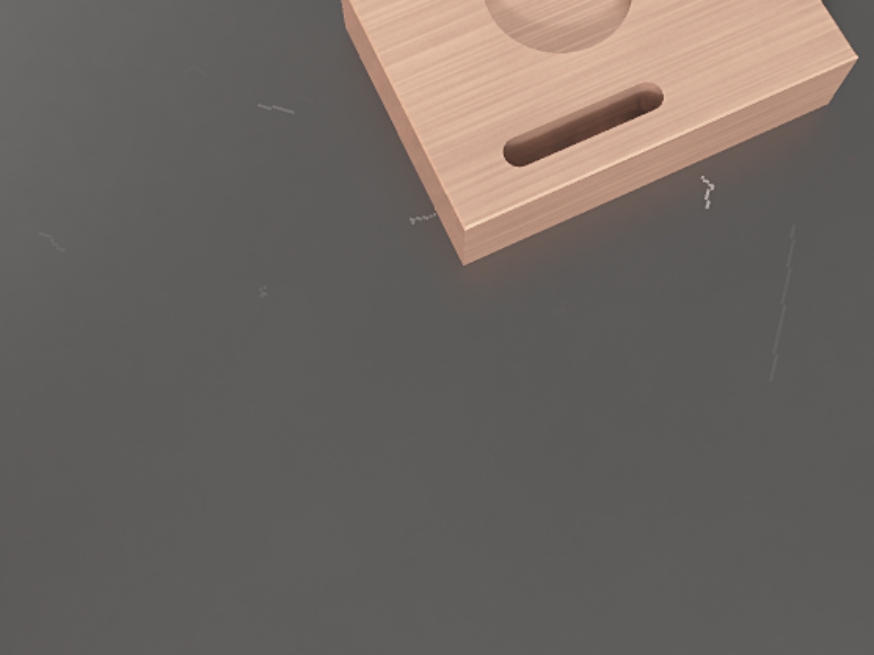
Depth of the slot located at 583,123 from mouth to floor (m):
0.013 m
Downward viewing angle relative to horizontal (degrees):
75 deg
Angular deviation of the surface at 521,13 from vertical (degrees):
90 deg
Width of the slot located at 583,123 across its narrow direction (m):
0.006 m
